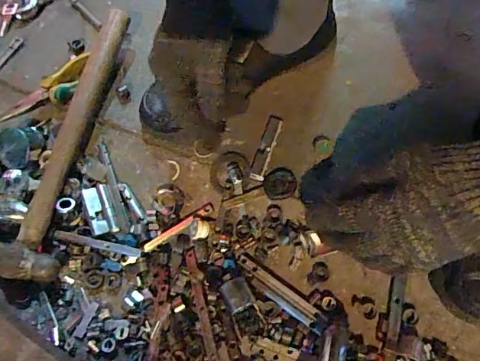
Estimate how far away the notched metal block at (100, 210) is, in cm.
45.7
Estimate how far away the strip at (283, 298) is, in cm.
41.2
